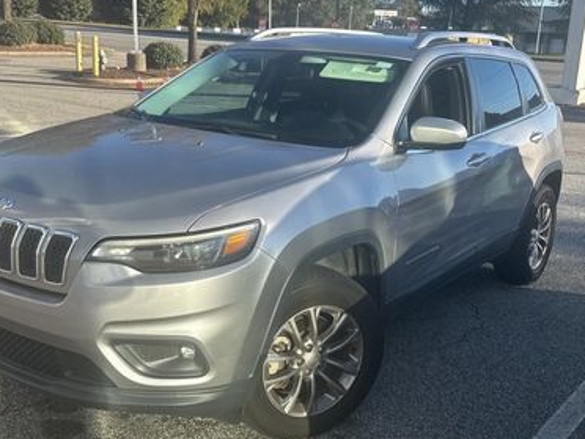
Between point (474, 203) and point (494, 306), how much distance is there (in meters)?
1.04

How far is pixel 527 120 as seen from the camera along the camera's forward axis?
206 inches

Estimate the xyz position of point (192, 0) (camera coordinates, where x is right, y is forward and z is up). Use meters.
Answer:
(-2.67, 20.84, 5.82)

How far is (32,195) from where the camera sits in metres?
2.94

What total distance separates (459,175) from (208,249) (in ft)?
6.13

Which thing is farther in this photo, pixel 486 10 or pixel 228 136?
pixel 486 10

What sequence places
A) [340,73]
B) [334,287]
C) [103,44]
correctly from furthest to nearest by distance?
[103,44] > [340,73] > [334,287]

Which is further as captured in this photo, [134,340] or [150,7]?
[150,7]

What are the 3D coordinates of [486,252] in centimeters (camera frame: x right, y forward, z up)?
(117, 475, -20)

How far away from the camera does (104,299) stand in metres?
2.67

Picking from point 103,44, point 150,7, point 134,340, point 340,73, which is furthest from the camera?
point 150,7

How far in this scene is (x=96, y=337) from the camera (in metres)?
2.69

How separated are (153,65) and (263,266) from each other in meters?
22.6

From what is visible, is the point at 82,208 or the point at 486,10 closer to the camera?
the point at 82,208

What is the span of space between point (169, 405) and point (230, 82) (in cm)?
223

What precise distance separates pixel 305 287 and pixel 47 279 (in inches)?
38.4

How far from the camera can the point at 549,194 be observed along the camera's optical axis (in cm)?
564

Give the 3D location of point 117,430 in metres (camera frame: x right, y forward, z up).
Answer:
(-0.76, 3.37, -0.92)

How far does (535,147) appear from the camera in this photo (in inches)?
205

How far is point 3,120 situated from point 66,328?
10850 mm

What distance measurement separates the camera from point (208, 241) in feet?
9.05

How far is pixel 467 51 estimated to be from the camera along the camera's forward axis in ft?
15.0

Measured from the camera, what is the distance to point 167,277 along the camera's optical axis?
8.86 feet
